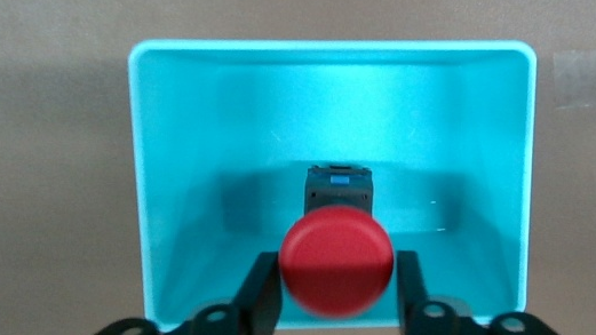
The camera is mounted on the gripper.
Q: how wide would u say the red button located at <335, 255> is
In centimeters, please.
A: 3.6 cm
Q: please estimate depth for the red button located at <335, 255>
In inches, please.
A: 5.6 in
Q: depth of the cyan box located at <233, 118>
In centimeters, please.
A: 22.5 cm
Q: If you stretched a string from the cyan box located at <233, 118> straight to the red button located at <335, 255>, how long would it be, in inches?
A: 4.3 in
